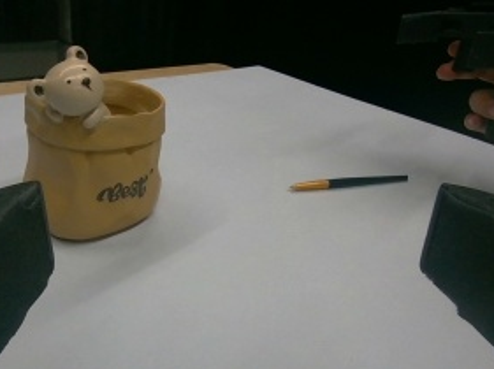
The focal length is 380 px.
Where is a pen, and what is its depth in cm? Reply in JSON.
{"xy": [350, 181], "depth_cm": 35.0}
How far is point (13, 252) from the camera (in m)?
0.07
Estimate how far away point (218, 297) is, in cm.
20.7
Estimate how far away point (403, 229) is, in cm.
30.0
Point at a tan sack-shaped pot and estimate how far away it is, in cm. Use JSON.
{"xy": [92, 164], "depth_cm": 20.2}
